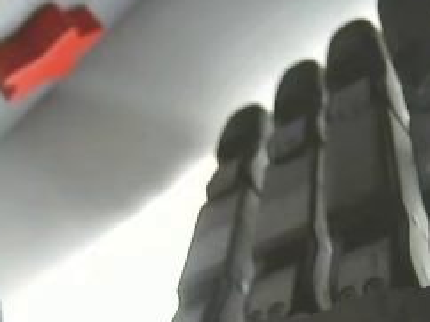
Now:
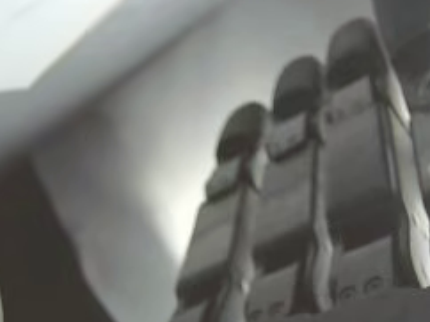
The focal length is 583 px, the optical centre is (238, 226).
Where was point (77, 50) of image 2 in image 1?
out of view
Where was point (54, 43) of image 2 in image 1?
out of view
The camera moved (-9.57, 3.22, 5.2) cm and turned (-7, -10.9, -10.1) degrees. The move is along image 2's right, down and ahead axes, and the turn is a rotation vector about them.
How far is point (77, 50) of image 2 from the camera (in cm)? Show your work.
In image 1: out of view, so can't triangulate
Depth by eye ≈ 30.5 cm
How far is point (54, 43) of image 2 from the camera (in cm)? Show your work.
In image 1: out of view, so can't triangulate
Depth by eye ≈ 26.0 cm
